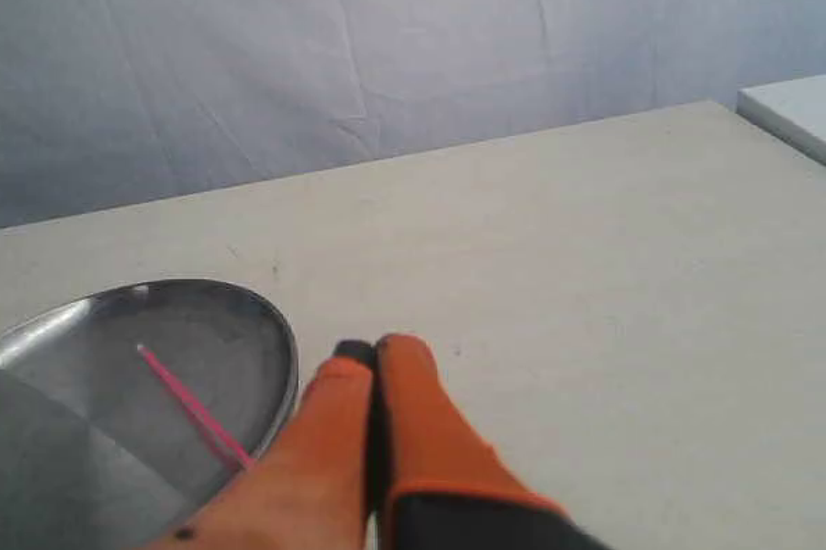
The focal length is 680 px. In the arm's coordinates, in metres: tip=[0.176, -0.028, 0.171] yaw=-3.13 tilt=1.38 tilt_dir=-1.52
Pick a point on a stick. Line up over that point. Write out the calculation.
Stick: pixel (189, 404)
Going straight down, the gripper lands: below the image
Offset right in the image ≈ -0.149 m
Offset up in the image ≈ 0.202 m
Image right, in the arm's axes = (cos(yaw), sin(yaw)) = (cos(-3.13), sin(-3.13)) = (-1.000, -0.012)
Image up, in the arm's axes = (-sin(yaw), cos(yaw)) = (0.012, -1.000)
Move = offset right * image right + offset up * image up = -0.149 * (-1.000, -0.012) + 0.202 * (0.012, -1.000) = (0.151, -0.200) m
Goal = tip + move = (0.176, -0.028) + (0.151, -0.200) = (0.327, -0.228) m
Distance to move = sqrt(0.151^2 + (-0.200)^2) = 0.251 m
Already lined up (within 0.02 m)? 0.251 >= 0.02, so no
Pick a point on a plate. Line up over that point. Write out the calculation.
Plate: pixel (21, 431)
Going straight down, the gripper lands: below the image
Offset right in the image ≈ -0.252 m
Offset up in the image ≈ 0.198 m
Image right, in the arm's axes = (cos(yaw), sin(yaw)) = (cos(-3.13), sin(-3.13)) = (-1.000, -0.012)
Image up, in the arm's axes = (-sin(yaw), cos(yaw)) = (0.012, -1.000)
Move = offset right * image right + offset up * image up = -0.252 * (-1.000, -0.012) + 0.198 * (0.012, -1.000) = (0.254, -0.195) m
Goal = tip + move = (0.176, -0.028) + (0.254, -0.195) = (0.430, -0.223) m
Distance to move = sqrt(0.254^2 + (-0.195)^2) = 0.320 m
Already lined up (within 0.02 m)? 0.320 >= 0.02, so no
